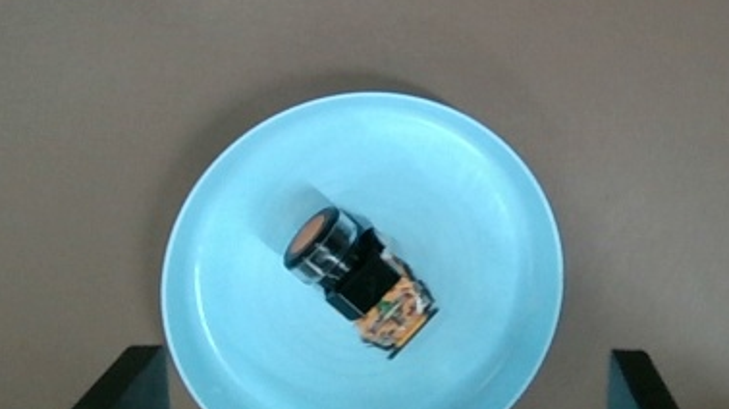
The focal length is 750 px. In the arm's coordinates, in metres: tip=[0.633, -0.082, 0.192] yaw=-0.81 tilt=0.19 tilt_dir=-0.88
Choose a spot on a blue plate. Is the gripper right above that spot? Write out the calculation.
Blue plate: at (270, 363)
Spot straight below the gripper: (335, 200)
Error right in the picture ≈ -0.033 m
Error up in the picture ≈ -0.079 m
Picture right, in the arm's axes = (cos(yaw), sin(yaw)) = (cos(-0.81), sin(-0.81)) = (0.689, -0.724)
Picture up, in the arm's axes = (-sin(yaw), cos(yaw)) = (0.724, 0.689)
Move = error right × picture right + error up × picture up = -0.033 × (0.689, -0.724) + (-0.079) × (0.724, 0.689) = (-0.080, -0.031) m
Goal = tip + move = (0.633, -0.082) + (-0.080, -0.031) = (0.553, -0.113) m
Length of the move = √((-0.080)² + (-0.031)²) = 0.086 m
Lined up (within 0.02 m)? 0.086 ≥ 0.02, so no
